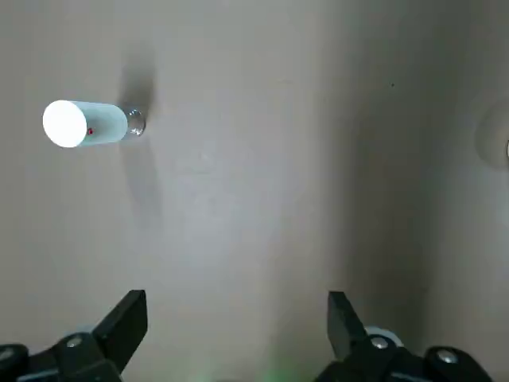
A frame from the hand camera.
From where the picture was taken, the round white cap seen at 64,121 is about 0.385 metres away.
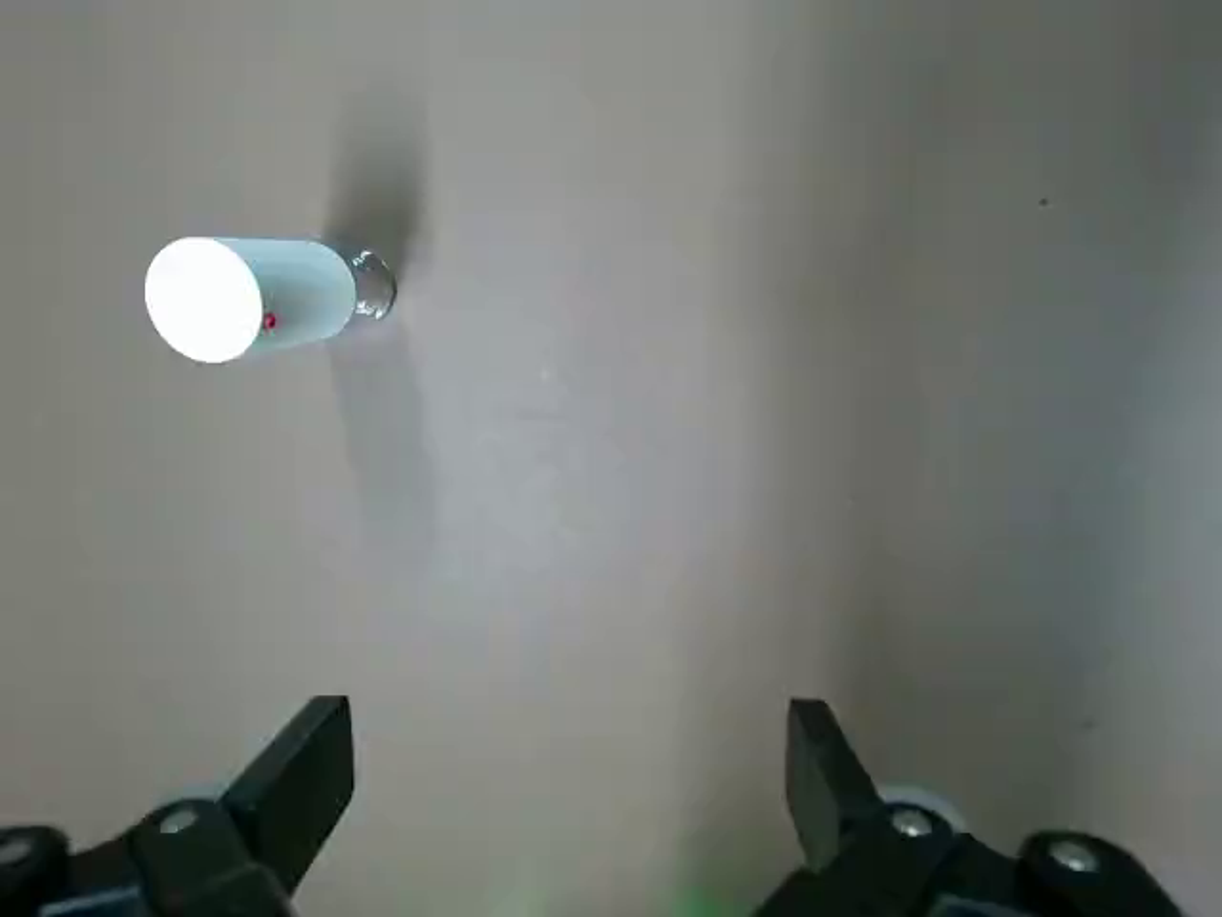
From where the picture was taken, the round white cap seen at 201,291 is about 0.349 metres away.
